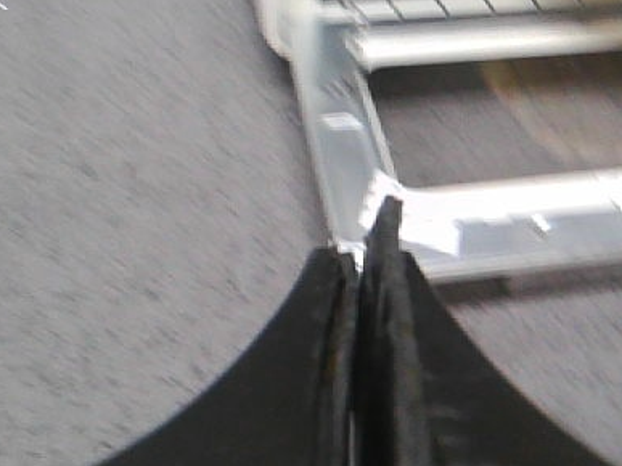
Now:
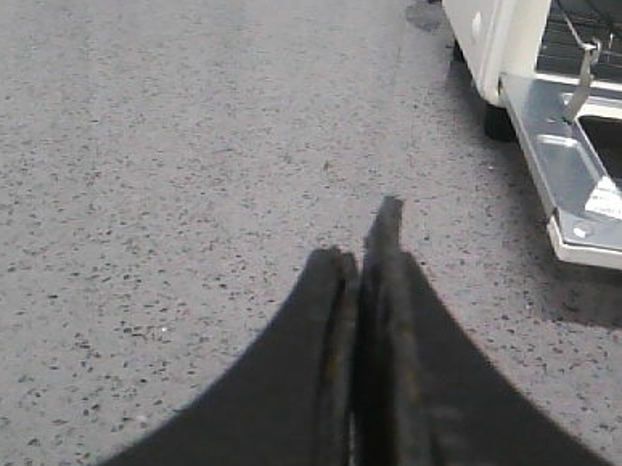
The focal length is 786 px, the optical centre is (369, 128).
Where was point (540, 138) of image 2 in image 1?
[323, 122]
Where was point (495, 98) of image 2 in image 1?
[280, 48]
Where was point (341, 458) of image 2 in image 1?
on the gripper
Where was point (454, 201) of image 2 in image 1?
[255, 185]
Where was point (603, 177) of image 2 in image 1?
[381, 169]
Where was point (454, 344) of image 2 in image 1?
on the gripper
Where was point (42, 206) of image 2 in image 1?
out of view
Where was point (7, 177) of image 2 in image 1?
out of view
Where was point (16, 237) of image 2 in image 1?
out of view
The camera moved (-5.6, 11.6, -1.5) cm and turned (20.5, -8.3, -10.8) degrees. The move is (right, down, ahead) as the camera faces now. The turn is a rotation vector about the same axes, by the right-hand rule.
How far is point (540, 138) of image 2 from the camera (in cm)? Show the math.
In image 1: (323, 122)
Lens distortion: small
Without the rotation = (323, 122) rotated by (-20.5, 8.3, 10.8) degrees = (412, 416)
Parallax in y = 416 - 138 = 278 px
Pixels from centre = 416 - 128 = 288 px
Depth = (focal length * move down - pixels from centre * move ahead) / parallax = (786 * 11.6 - 288 * (-1.5)) / 278 = (9117.6 - (-432)) / 278 = 9549.6 / 278 = 34.4 cm
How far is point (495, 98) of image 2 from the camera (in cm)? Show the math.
In image 1: (280, 48)
Lens distortion: small
Without the rotation = (280, 48) rotated by (-20.5, 8.3, 10.8) degrees = (384, 328)
Parallax in y = 328 - 98 = 230 px
Pixels from centre = 328 - 128 = 200 px
Depth = (focal length * move down - pixels from centre * move ahead) / parallax = (786 * 11.6 - 200 * (-1.5)) / 230 = (9117.6 - (-300)) / 230 = 9417.6 / 230 = 40.9 cm
